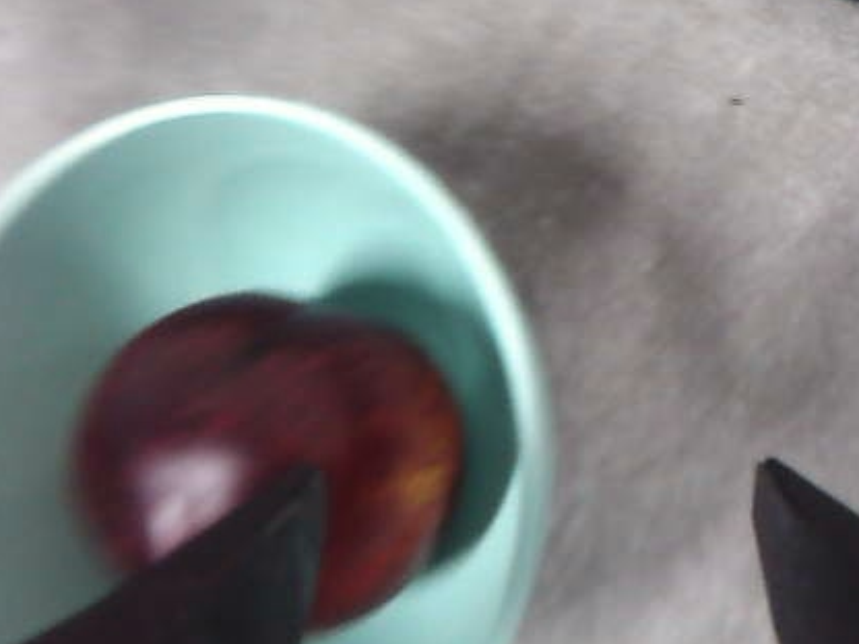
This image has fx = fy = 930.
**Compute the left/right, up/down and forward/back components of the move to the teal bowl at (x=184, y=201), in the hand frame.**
left by 0.069 meters; up by 0.019 meters; forward by 0.071 meters

